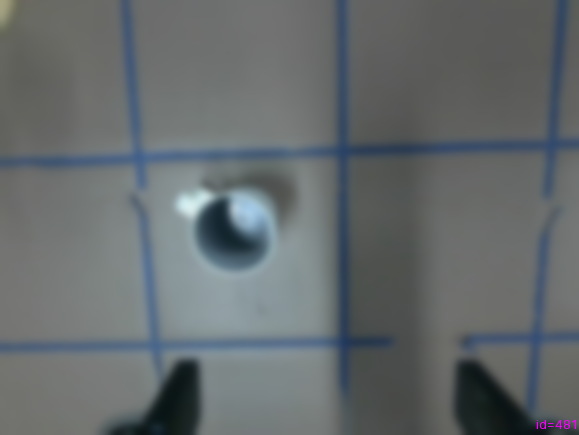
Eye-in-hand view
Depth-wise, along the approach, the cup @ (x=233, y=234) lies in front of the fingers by 352mm.
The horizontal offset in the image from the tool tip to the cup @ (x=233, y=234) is 86mm left.
